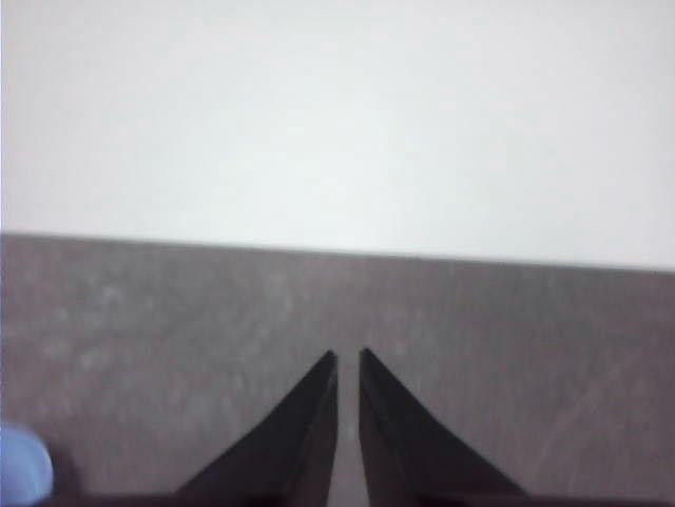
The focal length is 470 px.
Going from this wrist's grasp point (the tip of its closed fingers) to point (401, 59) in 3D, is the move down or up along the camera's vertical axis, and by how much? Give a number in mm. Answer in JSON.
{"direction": "up", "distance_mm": 300}

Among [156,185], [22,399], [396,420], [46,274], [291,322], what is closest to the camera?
[396,420]

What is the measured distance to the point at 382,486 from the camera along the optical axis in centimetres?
8.8

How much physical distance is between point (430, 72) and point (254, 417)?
20.09 inches

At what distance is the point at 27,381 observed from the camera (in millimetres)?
474

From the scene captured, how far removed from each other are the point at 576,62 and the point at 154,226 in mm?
706

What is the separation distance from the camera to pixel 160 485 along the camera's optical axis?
353 millimetres

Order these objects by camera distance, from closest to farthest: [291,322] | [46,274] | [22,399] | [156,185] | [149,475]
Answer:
[149,475] → [22,399] → [291,322] → [46,274] → [156,185]

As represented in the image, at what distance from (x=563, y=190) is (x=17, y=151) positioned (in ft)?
2.96

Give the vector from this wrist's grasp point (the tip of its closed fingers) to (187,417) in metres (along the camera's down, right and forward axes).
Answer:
(0.117, -0.141, 0.300)

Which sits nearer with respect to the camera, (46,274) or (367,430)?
(367,430)

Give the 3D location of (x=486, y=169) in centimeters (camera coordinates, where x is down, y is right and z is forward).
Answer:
(-12.2, 20.8, 70.5)

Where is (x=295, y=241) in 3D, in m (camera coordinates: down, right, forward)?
(-0.018, -0.085, 0.802)

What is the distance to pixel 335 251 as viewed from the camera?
0.80 m

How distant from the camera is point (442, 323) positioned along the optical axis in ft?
1.89

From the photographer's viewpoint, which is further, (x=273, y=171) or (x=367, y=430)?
(x=273, y=171)

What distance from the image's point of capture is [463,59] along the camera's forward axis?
657 mm

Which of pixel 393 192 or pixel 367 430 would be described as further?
pixel 393 192

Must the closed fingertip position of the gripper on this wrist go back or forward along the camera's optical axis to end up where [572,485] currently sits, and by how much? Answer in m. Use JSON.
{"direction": "forward", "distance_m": 0.230}

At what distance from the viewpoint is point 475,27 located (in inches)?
25.24

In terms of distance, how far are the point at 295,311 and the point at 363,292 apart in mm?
104

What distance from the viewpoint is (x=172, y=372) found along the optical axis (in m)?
0.49

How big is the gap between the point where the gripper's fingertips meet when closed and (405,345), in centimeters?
41.9

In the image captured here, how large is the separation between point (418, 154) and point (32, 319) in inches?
22.13

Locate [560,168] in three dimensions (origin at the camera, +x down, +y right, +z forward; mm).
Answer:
(-120, 309, 688)

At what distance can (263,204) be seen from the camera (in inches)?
31.03

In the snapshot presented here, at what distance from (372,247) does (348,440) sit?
1.388 feet
